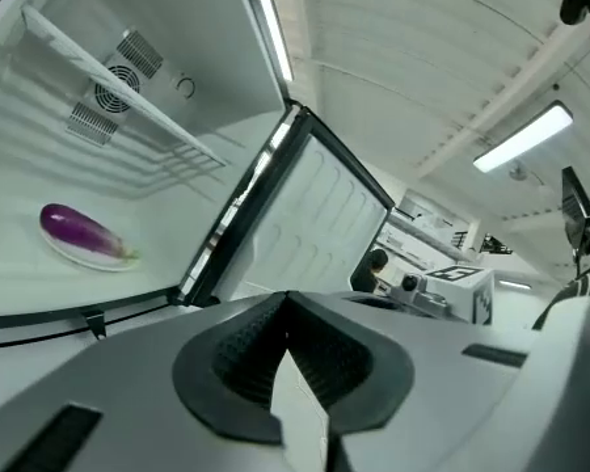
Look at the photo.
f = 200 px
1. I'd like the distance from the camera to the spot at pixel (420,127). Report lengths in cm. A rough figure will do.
222 cm.
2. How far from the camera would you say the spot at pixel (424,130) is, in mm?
2217 mm.
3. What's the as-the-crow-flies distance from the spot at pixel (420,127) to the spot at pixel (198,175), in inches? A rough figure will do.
117 in.
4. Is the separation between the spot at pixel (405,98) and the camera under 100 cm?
No.
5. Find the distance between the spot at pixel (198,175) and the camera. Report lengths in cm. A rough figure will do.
37 cm.
